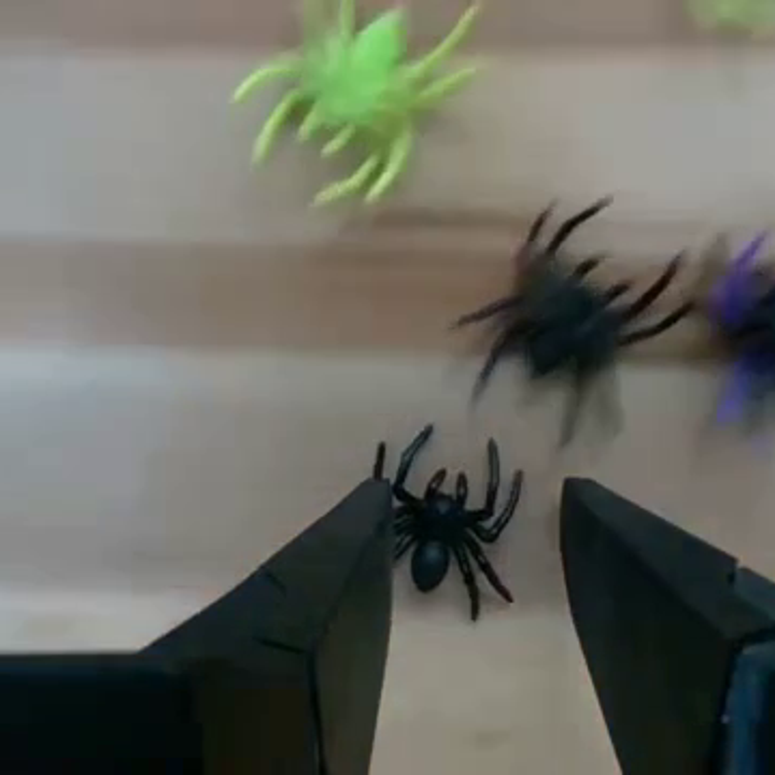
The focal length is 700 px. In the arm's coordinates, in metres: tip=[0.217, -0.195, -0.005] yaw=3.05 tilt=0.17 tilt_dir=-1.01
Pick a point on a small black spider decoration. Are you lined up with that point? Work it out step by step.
Small black spider decoration: at (446, 528)
Going straight down, the gripper lands at: (487, 494)
Offset right in the image ≈ -0.006 m
Offset up in the image ≈ -0.007 m
Image right, in the arm's axes = (cos(yaw), sin(yaw)) = (cos(3.05), sin(3.05)) = (-0.996, 0.091)
Image up, in the arm's axes = (-sin(yaw), cos(yaw)) = (-0.091, -0.996)
Move = offset right × image right + offset up × image up = -0.006 × (-0.996, 0.091) + (-0.007) × (-0.091, -0.996) = (0.007, 0.006) m
New position = tip + move = (0.217, -0.195) + (0.007, 0.006) = (0.224, -0.189) m
Distance to move = √(0.007² + 0.006²) = 0.009 m
Lined up (within 0.02 m)? 0.009 < 0.02, so yes
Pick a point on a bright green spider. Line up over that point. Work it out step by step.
Bright green spider: at (360, 95)
Going straight down, the gripper lands at: (487, 494)
Offset right in the image ≈ -0.020 m
Offset up in the image ≈ 0.060 m
Image right, in the arm's axes = (cos(yaw), sin(yaw)) = (cos(3.05), sin(3.05)) = (-0.996, 0.091)
Image up, in the arm's axes = (-sin(yaw), cos(yaw)) = (-0.091, -0.996)
Move = offset right × image right + offset up × image up = -0.020 × (-0.996, 0.091) + 0.060 × (-0.091, -0.996) = (0.014, -0.062) m
New position = tip + move = (0.217, -0.195) + (0.014, -0.062) = (0.231, -0.257) m
Distance to move = √(0.014² + (-0.062)²) = 0.064 m
Lined up to begin with (within 0.02 m)? 0.064 ≥ 0.02, so no
